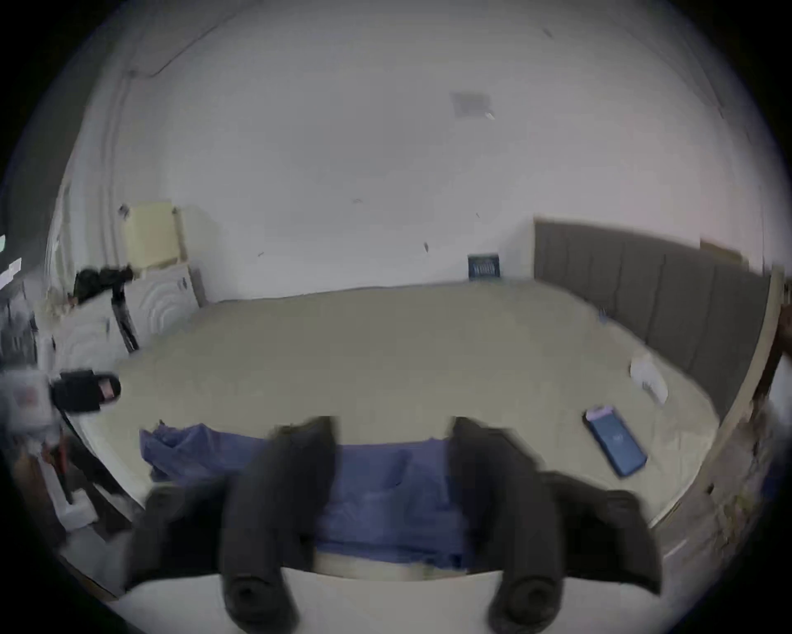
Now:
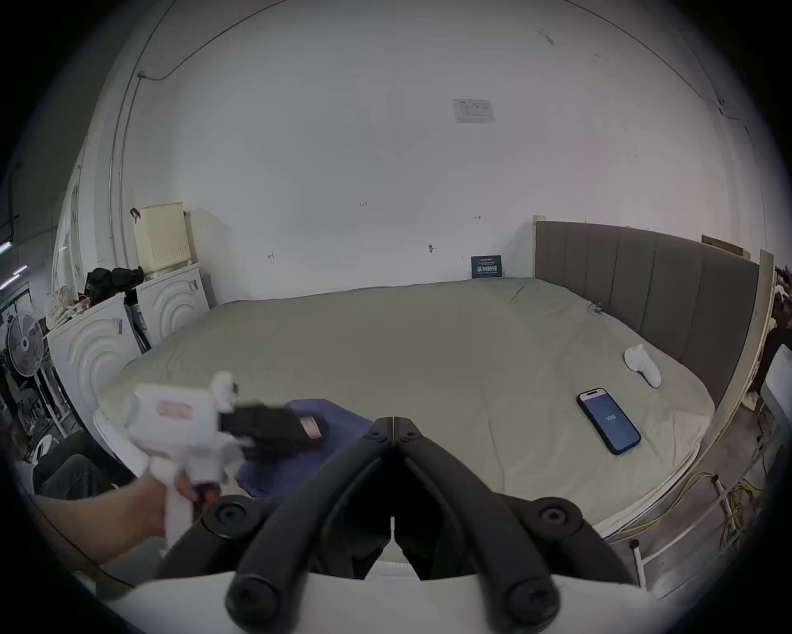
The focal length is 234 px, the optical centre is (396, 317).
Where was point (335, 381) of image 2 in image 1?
[326, 394]
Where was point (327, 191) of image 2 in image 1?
[321, 187]
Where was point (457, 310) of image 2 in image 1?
[455, 315]
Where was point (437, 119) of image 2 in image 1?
[437, 115]
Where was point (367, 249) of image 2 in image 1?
[362, 248]
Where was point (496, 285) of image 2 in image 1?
[494, 287]
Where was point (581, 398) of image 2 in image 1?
[587, 416]
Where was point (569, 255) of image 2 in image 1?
[572, 259]
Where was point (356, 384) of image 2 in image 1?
[348, 398]
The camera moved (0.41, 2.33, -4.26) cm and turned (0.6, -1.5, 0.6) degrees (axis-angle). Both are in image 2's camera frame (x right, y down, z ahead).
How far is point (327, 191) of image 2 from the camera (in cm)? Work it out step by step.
Same point in image 1: (321, 187)
Lens distortion: too large to triangulate
Estimated depth ≈ 115.6 cm
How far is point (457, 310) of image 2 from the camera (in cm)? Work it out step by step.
Same point in image 1: (455, 315)
Lens distortion: small
With the camera's turn undone = (455, 315) rotated by (-0.6, 1.5, -0.6) degrees = (462, 317)
Shift in y = 317 − 310 = 7 px, too small to triangulate
Estimated depth ≈ 81.2 cm
